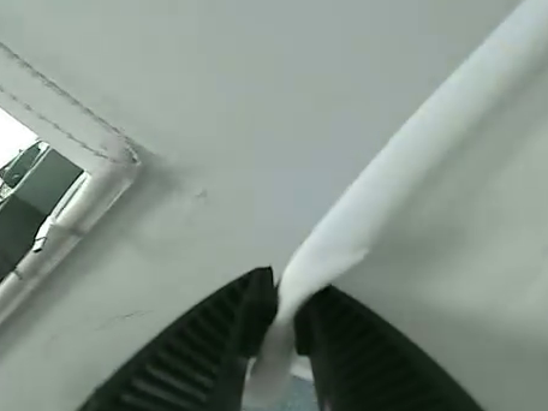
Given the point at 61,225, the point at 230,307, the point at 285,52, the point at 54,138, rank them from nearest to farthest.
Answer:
the point at 230,307, the point at 285,52, the point at 54,138, the point at 61,225

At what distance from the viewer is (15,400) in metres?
0.768

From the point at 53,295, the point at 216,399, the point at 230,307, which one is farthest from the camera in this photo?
the point at 53,295

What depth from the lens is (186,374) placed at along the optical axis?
0.318 ft

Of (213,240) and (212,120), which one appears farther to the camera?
(213,240)

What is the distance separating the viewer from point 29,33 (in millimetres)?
429

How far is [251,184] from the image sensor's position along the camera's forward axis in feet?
1.642

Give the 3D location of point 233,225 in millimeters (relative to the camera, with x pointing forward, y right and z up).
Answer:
(540, -40, -20)

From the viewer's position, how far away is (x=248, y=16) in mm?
395

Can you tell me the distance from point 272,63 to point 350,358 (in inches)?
13.57

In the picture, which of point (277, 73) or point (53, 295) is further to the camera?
point (53, 295)

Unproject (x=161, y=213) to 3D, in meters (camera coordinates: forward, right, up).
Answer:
(0.538, -0.109, -0.007)

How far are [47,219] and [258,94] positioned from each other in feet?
0.886

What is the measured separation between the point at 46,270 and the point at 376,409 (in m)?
0.543

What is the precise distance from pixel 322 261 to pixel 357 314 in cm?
1.9

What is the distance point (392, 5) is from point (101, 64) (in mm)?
230

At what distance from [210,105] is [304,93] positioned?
0.262 feet

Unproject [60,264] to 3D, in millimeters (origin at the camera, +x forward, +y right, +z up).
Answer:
(590, -223, -62)

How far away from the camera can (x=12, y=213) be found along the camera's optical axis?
0.579m

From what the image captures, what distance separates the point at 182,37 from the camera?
41.4cm

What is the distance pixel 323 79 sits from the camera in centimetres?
41.9

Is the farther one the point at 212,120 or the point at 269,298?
the point at 212,120

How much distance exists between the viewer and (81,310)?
640 millimetres
